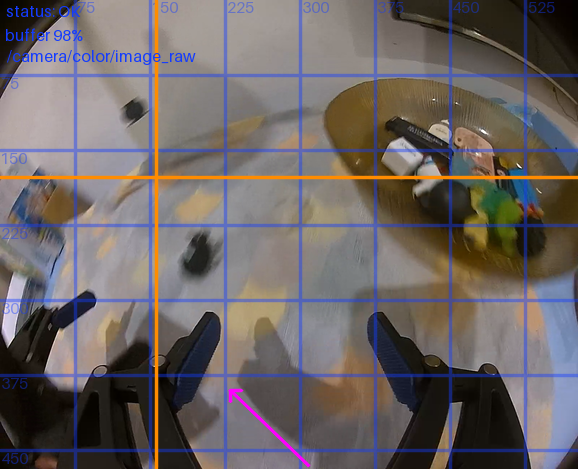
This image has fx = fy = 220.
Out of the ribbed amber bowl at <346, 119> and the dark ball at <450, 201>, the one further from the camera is the ribbed amber bowl.
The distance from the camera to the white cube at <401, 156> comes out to 173 millimeters.
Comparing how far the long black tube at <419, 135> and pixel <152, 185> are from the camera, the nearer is the long black tube at <419, 135>.
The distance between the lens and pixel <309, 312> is 151 millimeters.
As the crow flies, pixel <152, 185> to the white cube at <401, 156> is 320 millimeters.
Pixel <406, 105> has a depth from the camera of 197 millimeters.
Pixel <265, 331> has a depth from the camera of 151 millimeters.
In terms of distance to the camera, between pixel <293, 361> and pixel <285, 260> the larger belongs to pixel <285, 260>.
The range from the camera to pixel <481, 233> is 127 millimeters.
